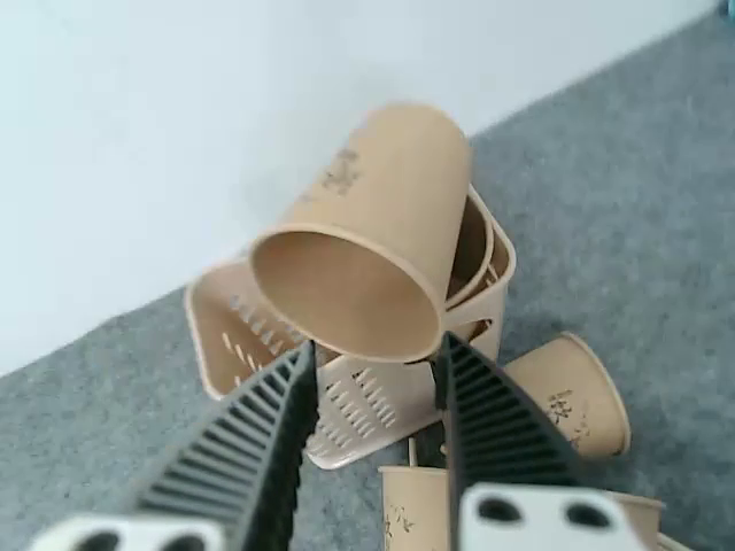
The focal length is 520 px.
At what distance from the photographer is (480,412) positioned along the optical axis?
0.098m

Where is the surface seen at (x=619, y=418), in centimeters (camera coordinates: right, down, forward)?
(13.1, 7.2, 26.9)

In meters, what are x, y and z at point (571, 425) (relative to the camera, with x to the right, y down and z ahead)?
(0.108, 0.077, 0.274)

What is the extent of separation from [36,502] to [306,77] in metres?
0.355

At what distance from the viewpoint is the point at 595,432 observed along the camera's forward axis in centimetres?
27.4

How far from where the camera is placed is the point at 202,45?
1.038 ft

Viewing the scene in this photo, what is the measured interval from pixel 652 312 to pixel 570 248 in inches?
2.64

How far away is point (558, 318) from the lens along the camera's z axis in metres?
0.349

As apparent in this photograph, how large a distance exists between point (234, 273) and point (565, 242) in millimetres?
234

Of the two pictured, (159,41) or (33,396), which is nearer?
(159,41)

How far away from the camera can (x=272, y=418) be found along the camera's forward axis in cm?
9.8

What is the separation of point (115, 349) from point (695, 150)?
1.509 ft

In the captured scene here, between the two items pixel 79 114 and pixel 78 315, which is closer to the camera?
pixel 79 114

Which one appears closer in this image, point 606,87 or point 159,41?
point 159,41

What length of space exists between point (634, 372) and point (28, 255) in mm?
436

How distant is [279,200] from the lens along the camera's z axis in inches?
17.28

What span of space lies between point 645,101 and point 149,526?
1.464ft

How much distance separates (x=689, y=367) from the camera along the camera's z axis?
0.321 meters

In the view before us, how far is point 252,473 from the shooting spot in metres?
0.086

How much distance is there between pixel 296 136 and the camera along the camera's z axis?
395 mm

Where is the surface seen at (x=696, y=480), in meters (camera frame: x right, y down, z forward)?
(0.189, 0.115, 0.296)
